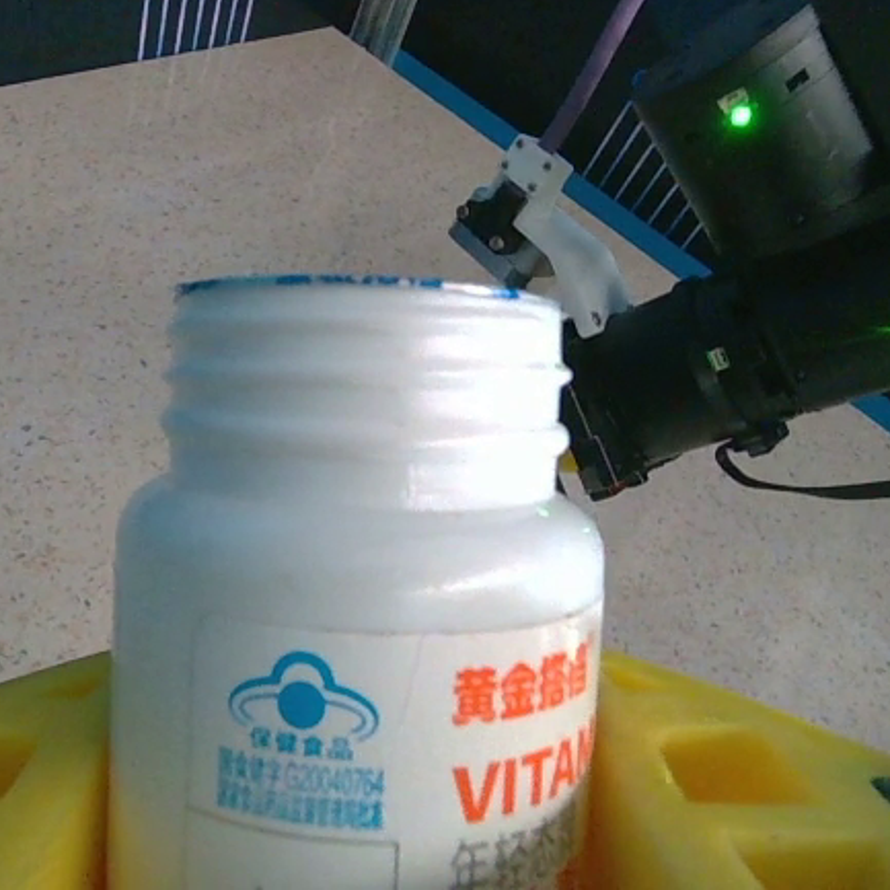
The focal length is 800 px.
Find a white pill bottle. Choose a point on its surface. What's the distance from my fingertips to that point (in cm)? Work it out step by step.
Where the fingertips would meet: at (339, 689), depth ≈ 9.3 cm
White pill bottle: at (358, 576), depth ≈ 5.9 cm
Ahead = object depth - fingertip depth = 5.9 - 9.3 = -3.4 cm
Right of the fingertips ≈ 0.1 cm
Down from the fingertips ≈ -2.1 cm
Total distance = √(ahead² + right² + down²) = √((-3.4)² + 0.1² + (-2.1)²) = 4.0 cm
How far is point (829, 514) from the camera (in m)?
0.507
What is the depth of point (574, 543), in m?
0.068
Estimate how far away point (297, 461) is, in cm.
6.2
